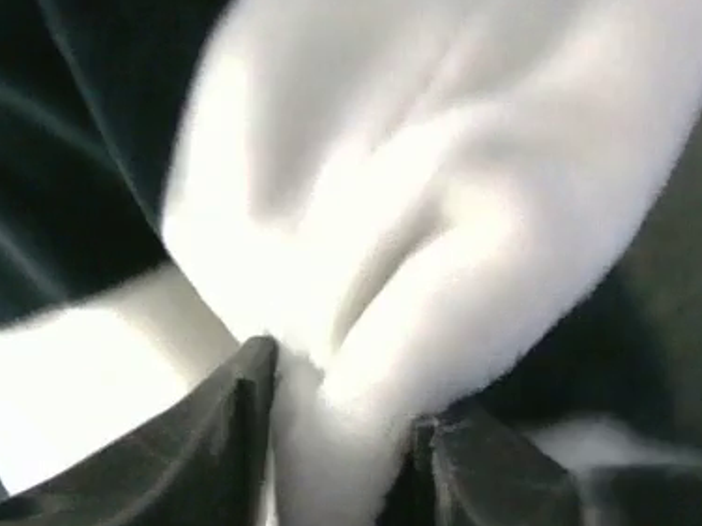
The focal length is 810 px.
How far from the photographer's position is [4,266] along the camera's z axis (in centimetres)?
18.4

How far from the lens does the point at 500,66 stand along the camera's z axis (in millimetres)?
132

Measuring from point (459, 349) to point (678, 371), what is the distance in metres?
0.205

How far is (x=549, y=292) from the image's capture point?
0.390 ft

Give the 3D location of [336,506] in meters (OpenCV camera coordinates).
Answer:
(-0.002, 0.036, 0.120)

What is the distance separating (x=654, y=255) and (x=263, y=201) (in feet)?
0.624

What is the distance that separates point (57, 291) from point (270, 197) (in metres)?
0.063

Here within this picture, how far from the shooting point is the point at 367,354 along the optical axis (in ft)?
0.387

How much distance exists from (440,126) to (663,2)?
42mm

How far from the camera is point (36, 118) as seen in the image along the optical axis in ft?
0.564

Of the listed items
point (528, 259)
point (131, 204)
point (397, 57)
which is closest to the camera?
point (528, 259)

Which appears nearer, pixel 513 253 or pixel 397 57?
pixel 513 253

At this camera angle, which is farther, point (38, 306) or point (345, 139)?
point (38, 306)

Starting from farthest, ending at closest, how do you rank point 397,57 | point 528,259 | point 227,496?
point 397,57, point 528,259, point 227,496

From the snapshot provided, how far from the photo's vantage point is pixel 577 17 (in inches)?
5.14

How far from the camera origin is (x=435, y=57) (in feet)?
0.446

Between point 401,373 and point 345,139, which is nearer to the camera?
point 401,373

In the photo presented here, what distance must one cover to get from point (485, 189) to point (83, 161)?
0.301 feet

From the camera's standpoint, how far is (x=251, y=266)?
143mm

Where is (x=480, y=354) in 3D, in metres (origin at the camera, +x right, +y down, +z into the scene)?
(0.018, 0.013, 0.115)

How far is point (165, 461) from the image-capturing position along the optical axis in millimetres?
85

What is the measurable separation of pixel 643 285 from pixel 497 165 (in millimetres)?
191

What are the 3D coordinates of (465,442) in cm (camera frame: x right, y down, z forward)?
(1.3, 2.0, 9.0)
